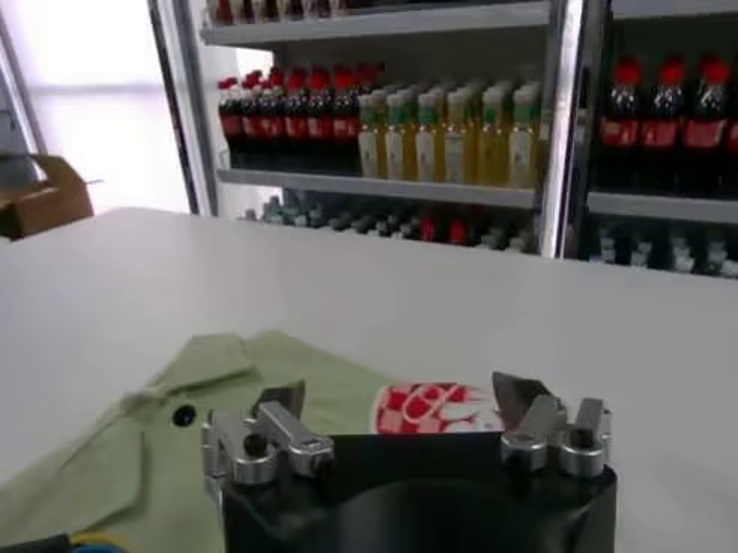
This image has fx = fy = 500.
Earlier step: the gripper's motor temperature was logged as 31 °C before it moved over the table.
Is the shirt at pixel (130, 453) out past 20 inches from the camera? no
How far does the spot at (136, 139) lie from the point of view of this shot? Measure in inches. 98.9 inches
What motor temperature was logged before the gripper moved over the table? The logged motor temperature was 31 °C.
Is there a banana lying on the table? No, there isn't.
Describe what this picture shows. A gripper is over a white table with a light green garment and a red and white patterned item, with shelves of bottled drinks behind.
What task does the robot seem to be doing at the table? It seems to be handling a green garment or a red and white patterned item on a white table.
